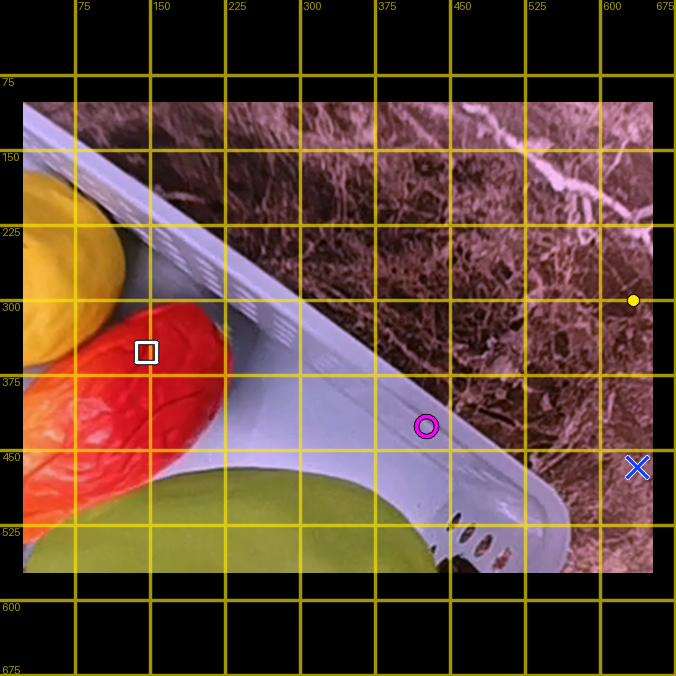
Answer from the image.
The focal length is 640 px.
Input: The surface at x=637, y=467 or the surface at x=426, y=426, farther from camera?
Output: The surface at x=637, y=467
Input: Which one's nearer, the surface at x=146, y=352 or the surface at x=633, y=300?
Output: The surface at x=146, y=352
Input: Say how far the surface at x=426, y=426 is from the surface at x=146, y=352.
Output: 91mm
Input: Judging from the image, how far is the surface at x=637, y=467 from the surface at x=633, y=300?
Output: 71mm
